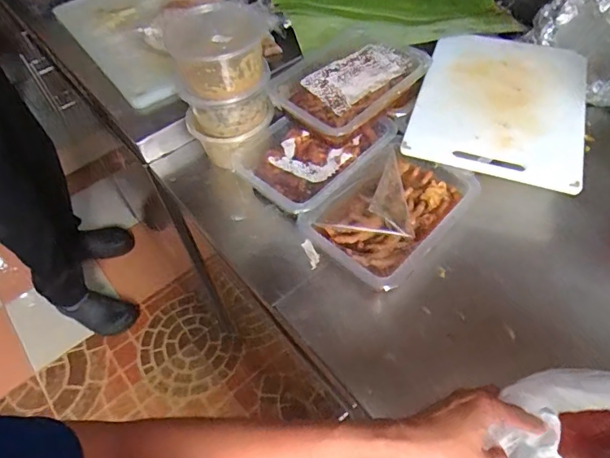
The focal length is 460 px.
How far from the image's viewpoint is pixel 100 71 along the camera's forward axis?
29.63 inches

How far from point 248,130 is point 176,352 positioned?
0.937 metres

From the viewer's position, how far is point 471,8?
731mm

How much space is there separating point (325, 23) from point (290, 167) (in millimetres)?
272

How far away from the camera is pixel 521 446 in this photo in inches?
15.72

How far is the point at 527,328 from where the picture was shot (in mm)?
484

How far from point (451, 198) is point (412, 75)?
0.556 feet

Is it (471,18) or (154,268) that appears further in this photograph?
(154,268)

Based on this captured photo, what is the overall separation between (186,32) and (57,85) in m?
0.546

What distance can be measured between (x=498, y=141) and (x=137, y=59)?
56.6cm

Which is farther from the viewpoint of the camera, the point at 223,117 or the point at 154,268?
the point at 154,268

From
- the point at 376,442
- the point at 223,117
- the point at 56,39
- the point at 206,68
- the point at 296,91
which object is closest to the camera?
the point at 376,442

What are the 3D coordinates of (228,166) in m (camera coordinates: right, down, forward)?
(-0.107, -0.088, 0.643)

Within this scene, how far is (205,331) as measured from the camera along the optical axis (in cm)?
135.1

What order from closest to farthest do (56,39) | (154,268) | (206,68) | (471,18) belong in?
1. (206,68)
2. (471,18)
3. (56,39)
4. (154,268)

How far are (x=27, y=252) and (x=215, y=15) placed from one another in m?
0.866

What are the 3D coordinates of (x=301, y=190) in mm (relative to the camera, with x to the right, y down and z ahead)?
(-4, -48, 577)

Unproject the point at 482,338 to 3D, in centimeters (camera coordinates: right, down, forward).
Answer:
(18.9, 11.5, 48.2)

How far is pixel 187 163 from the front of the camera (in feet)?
2.297

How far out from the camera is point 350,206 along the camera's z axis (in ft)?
1.795

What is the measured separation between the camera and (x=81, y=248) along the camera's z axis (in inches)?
60.15

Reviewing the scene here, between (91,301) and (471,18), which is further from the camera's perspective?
(91,301)

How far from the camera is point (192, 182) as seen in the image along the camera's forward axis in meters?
0.621
